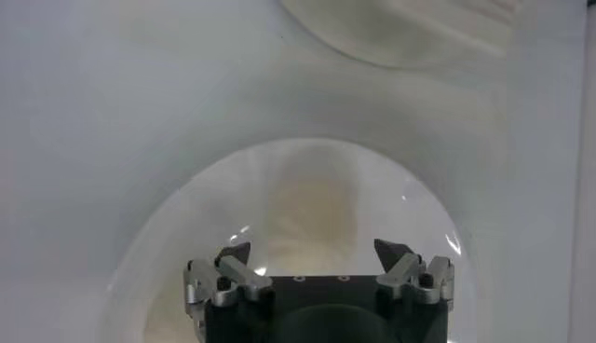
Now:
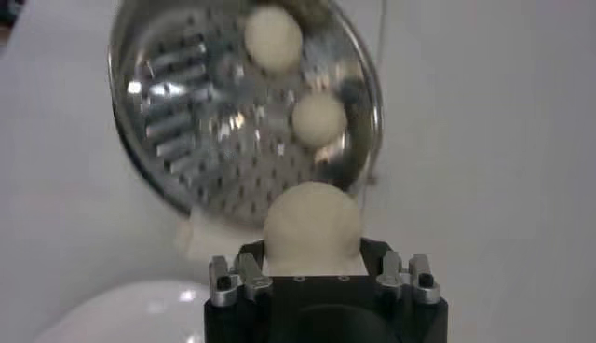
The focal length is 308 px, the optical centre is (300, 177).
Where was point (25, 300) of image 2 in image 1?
[120, 181]
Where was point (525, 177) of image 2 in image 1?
out of view
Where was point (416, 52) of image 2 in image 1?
out of view
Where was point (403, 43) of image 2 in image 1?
out of view
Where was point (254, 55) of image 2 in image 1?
out of view
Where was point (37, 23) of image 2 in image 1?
out of view
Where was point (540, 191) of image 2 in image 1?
out of view
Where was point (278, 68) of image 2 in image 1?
out of view
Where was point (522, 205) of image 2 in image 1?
out of view
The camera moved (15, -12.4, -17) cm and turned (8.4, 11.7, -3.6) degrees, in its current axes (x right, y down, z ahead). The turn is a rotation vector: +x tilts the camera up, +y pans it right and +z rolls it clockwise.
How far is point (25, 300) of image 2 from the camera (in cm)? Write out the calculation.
In image 1: (120, 181)
Lens distortion: small
Without the rotation = (120, 181) rotated by (-8.4, -11.7, 3.6) degrees = (18, 215)
Disparity in y = 215 - 300 = -85 px
Pixels from centre = 215 - 177 = 38 px
Depth = (focal length * move down - pixels from centre * move ahead) / disparity = (308 * (-12.4) - 38 * (-17)) / (-85) = (-3819.2 - (-646)) / (-85) = -3173.2 / (-85) = 37.3 cm
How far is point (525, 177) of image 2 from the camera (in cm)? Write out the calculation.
In image 1: out of view, so can't triangulate
Estimated depth ≈ 41.0 cm
